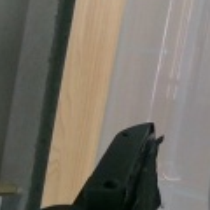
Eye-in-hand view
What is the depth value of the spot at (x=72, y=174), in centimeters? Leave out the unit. 48.2
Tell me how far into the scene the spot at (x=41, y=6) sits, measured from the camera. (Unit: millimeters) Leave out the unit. 1659
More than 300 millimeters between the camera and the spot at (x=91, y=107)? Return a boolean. true
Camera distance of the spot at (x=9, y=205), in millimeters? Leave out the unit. 1550
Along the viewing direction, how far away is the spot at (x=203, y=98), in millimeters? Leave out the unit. 358
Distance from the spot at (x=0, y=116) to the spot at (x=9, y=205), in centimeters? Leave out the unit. 39.2
